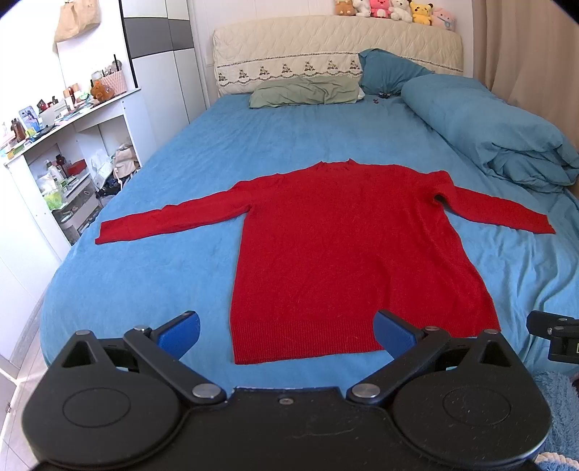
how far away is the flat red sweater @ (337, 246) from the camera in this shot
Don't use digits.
Forty-nine centimetres.

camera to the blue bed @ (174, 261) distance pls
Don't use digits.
Fifty centimetres.

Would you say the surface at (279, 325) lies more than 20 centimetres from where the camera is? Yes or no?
Yes.

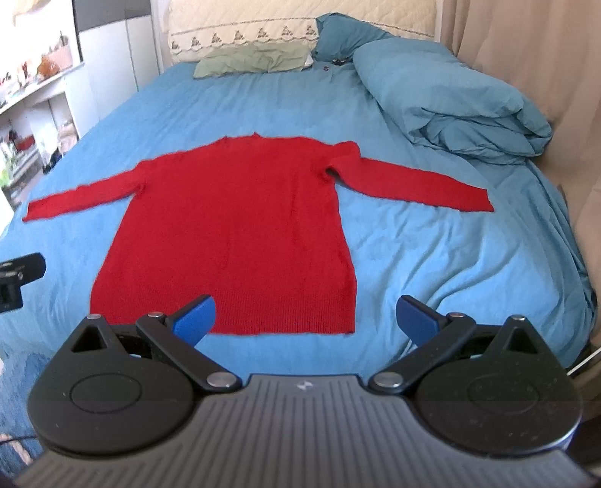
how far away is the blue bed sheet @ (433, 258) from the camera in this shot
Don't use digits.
Forty-four centimetres.

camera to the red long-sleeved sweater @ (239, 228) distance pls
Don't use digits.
Forty-nine centimetres.

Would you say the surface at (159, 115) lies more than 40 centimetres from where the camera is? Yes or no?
Yes.

